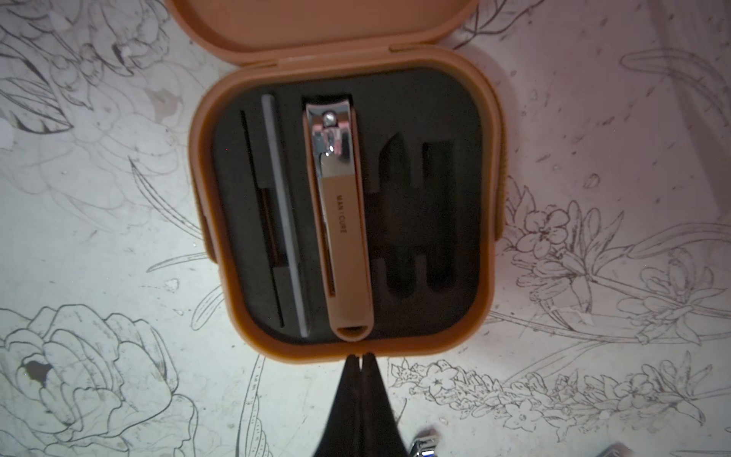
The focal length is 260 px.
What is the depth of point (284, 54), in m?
0.091
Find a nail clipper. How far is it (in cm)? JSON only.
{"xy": [340, 222], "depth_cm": 9.5}
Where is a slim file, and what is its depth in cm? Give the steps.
Position in the image: (283, 222)
Edge pixels: (266, 94), (306, 336)
Apparent size = √((306 - 266)² + (336 - 94)²) = 245 px
Actual size ≈ 9.0 cm
Distance from the camera = focal length × actual size / apparent size = 260 × 9.0 / 245 = 9.6 cm
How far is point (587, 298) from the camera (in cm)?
12.0
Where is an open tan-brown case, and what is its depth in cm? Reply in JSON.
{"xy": [490, 198], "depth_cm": 9.5}
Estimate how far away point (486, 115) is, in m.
0.088
